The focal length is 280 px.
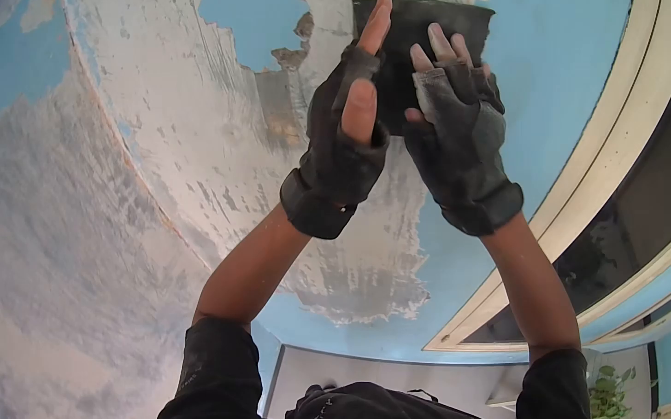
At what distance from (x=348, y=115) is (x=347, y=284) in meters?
0.537

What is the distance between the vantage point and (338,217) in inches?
10.28

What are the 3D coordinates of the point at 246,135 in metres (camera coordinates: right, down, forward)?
(-0.120, -0.099, 0.361)

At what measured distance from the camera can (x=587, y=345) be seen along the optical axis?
2.775 feet

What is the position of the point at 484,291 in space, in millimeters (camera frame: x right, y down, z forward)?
(359, 200, 600)

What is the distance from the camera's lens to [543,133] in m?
0.255

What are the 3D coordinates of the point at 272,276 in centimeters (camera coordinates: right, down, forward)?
(-7.5, 7.8, 32.1)

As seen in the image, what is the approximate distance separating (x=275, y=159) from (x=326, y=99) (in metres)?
0.208

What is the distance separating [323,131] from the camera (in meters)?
0.199

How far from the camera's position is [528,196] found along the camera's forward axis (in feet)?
1.081

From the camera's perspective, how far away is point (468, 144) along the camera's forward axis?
0.676 ft

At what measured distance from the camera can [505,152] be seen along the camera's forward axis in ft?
0.956

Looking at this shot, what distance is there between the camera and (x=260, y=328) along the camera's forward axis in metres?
1.216

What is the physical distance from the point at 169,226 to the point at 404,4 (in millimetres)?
640

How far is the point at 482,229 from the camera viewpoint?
0.795 ft
